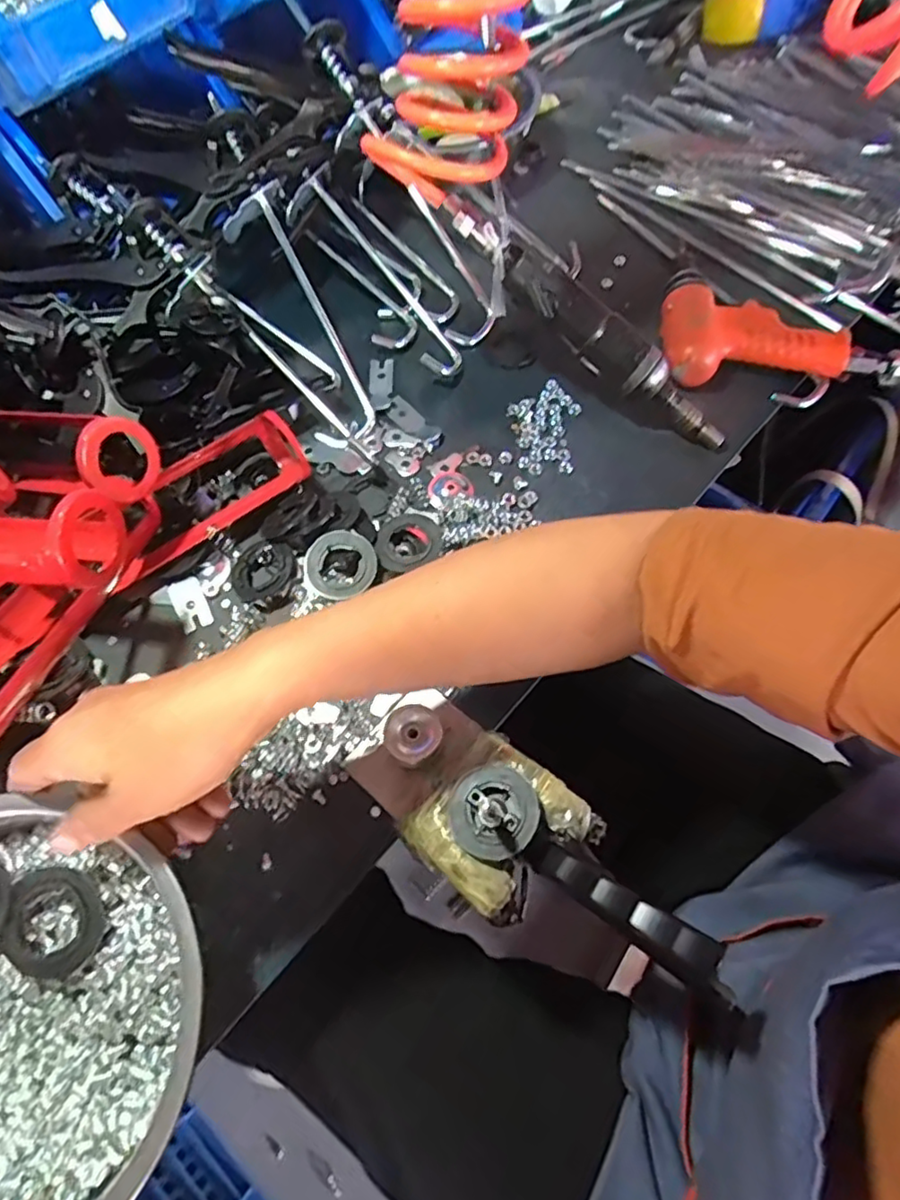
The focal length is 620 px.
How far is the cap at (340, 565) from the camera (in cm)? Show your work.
Opposite edges: (302, 565), (378, 565)
Actual size parallel to the image plane ≈ 5.2 cm
Apparent size = 378 − 302 = 76 px
Distance from the camera = focal length × actual size ÷ apparent size = 620 × 5.2 ÷ 76 = 42.4 cm
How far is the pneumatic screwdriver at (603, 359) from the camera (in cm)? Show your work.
Opposite edges: (505, 259), (724, 444)
Actual size parallel to the image plane ≈ 21.2 cm
Apparent size = √((724 − 505)² + (444 − 259)²) = 287 px
Distance from the camera = focal length × actual size ÷ apparent size = 620 × 21.2 ÷ 287 = 45.8 cm
